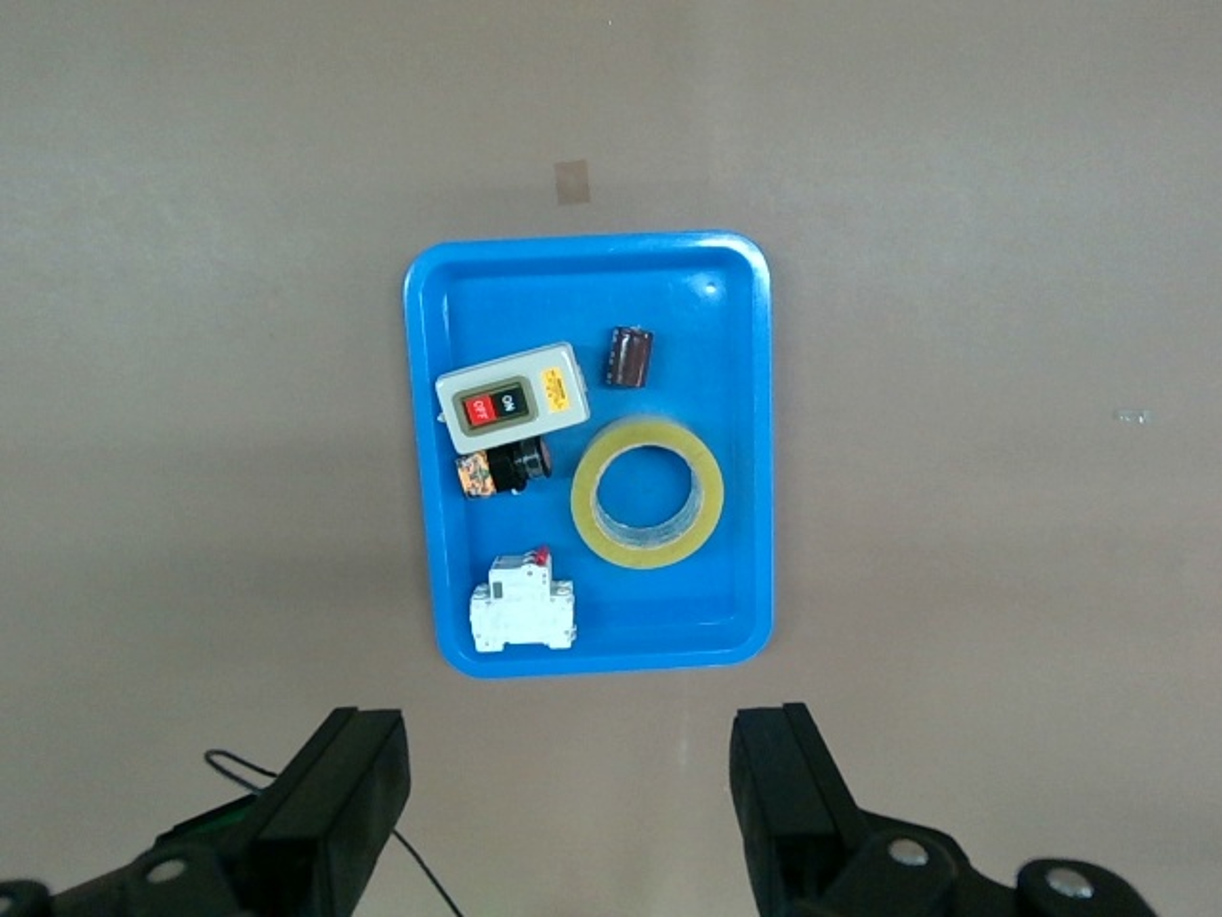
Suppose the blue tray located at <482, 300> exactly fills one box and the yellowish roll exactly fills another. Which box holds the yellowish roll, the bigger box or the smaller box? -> The smaller box.
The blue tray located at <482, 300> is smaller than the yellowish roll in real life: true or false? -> False.
